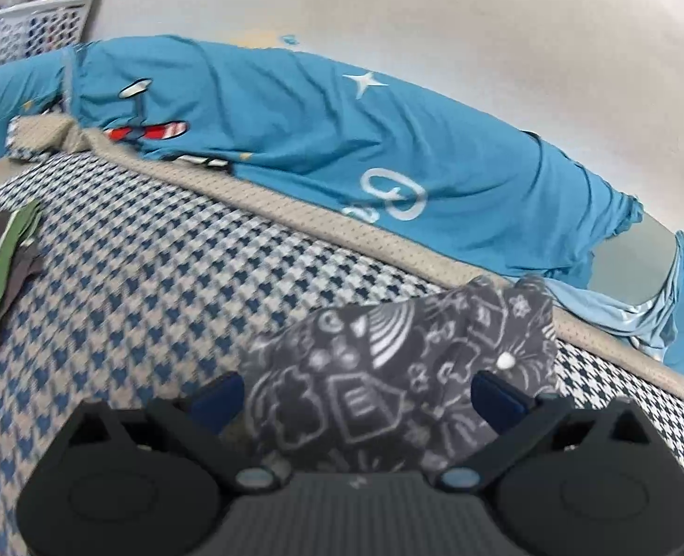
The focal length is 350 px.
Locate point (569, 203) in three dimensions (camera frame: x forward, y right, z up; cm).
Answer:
(31.8, 24.8, 8.5)

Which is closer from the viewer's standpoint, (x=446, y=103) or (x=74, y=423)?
(x=74, y=423)

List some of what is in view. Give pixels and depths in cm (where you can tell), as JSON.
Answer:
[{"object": "bunched garment", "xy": [397, 345], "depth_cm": 20.4}, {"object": "rumpled blue quilt", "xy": [280, 111], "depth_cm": 36.2}, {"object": "white laundry basket", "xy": [27, 27]}]

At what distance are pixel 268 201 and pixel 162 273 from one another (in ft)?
0.481

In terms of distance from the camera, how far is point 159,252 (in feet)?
0.941

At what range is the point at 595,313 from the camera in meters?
0.326

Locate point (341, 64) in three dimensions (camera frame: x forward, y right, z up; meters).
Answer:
(0.355, -0.003, 0.250)

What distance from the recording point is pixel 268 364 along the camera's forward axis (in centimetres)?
19.1

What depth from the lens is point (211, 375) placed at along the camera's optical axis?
217 millimetres

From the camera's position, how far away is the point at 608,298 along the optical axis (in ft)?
1.082

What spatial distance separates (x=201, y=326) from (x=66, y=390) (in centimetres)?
11.5

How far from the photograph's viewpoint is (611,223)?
305mm

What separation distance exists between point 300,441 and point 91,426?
105mm

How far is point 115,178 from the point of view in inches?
14.39

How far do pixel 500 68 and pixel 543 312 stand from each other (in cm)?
30.9

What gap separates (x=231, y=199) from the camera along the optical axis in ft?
1.224

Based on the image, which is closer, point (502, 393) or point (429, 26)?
point (502, 393)

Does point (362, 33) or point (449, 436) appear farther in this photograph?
point (362, 33)
